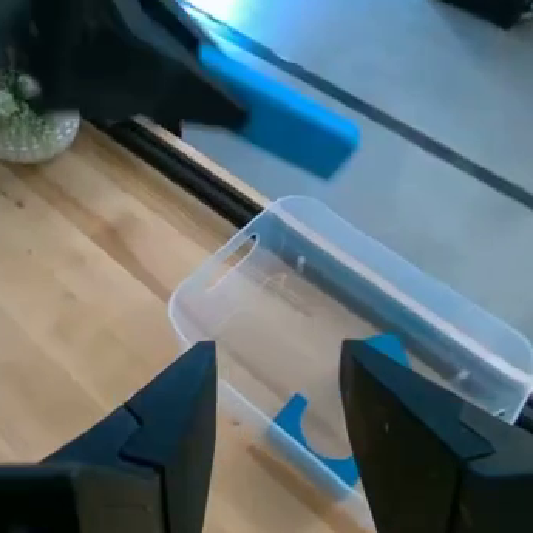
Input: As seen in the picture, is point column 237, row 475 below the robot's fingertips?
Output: yes
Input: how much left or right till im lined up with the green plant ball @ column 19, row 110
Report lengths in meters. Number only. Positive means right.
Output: -0.178
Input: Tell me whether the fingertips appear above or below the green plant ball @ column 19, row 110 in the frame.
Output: below
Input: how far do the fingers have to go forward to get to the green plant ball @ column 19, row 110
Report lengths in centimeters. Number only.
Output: 30.8
